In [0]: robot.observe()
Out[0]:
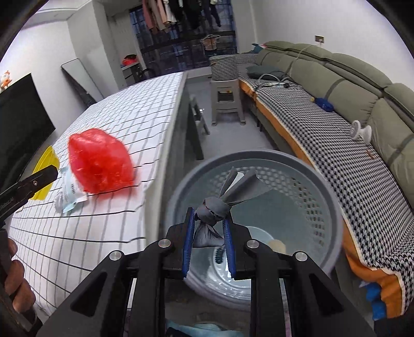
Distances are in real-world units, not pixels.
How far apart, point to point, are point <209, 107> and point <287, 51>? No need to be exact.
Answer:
I get 139 cm.
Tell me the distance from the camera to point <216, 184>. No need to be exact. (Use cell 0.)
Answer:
It's roughly 32 cm from the lens.
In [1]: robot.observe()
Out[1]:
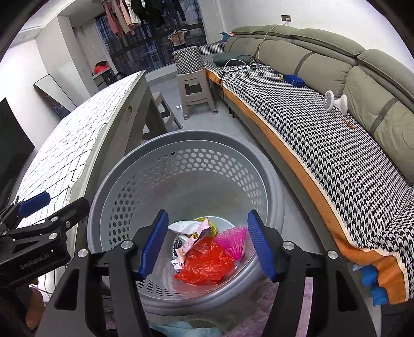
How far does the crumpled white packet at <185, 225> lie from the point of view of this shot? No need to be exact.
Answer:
Around 36 cm.
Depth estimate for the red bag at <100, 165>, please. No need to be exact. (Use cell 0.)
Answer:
20 cm or so.
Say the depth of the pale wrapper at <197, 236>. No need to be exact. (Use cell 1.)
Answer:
The camera is 33 cm from the pale wrapper at <197, 236>.
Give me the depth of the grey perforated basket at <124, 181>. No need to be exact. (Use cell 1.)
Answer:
Around 26 cm.
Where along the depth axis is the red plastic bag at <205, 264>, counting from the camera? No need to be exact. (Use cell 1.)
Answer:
The depth is 29 cm.
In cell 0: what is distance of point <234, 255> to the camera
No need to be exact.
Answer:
It's about 7 cm away.
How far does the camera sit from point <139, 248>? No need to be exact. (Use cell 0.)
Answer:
I'd estimate 16 cm.
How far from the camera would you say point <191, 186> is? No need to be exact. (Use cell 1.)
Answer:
Estimated at 34 cm.
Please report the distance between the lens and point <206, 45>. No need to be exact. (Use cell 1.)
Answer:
208 cm.
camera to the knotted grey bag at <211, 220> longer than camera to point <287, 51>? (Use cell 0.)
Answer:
no
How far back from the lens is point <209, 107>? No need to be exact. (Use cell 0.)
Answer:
About 200 cm.
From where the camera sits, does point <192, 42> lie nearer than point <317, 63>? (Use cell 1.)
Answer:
no
